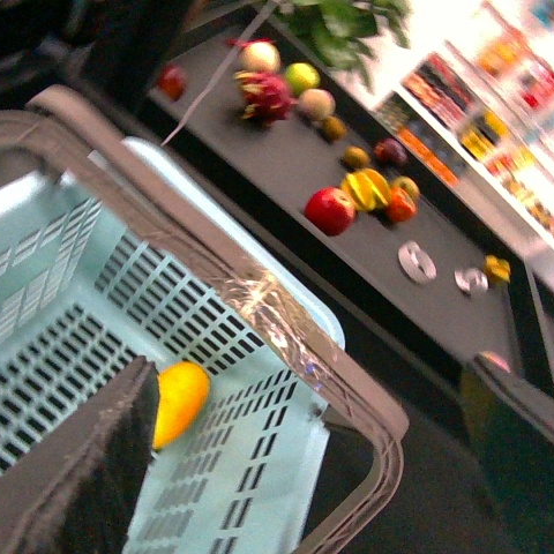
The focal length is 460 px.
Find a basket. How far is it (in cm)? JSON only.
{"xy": [29, 291], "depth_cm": 41.5}
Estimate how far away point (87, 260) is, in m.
0.490
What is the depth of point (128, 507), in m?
0.082
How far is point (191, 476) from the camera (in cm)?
44.4
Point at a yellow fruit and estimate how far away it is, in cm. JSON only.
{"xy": [184, 381], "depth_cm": 49.3}
